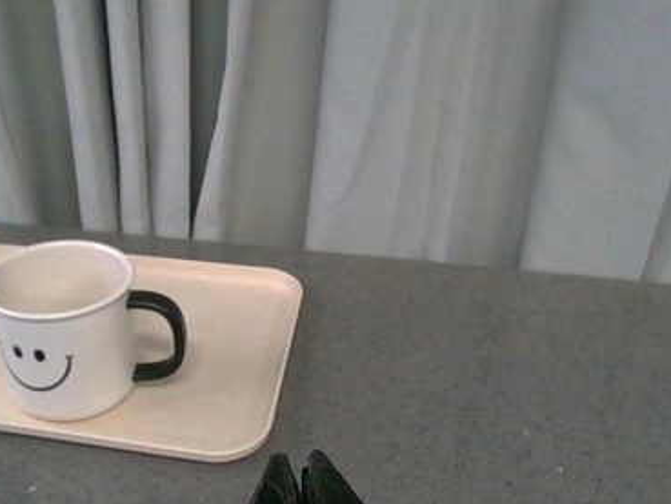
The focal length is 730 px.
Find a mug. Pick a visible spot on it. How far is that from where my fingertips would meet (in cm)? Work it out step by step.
Where the fingertips would meet: at (297, 475), depth ≈ 10.0 cm
Mug: at (88, 353), depth ≈ 44.0 cm
Ahead = object depth − fingertip depth = 44.0 − 10.0 = 34.0 cm
Right of the fingertips ≈ -10.0 cm
Down from the fingertips ≈ 0.3 cm
Straight-line distance = √(ahead² + right² + down²) = √(34.0² + (-10.0)² + 0.3²) = 35.4 cm
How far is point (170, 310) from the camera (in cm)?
46.0
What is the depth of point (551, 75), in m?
0.56
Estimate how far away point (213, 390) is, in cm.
50.1
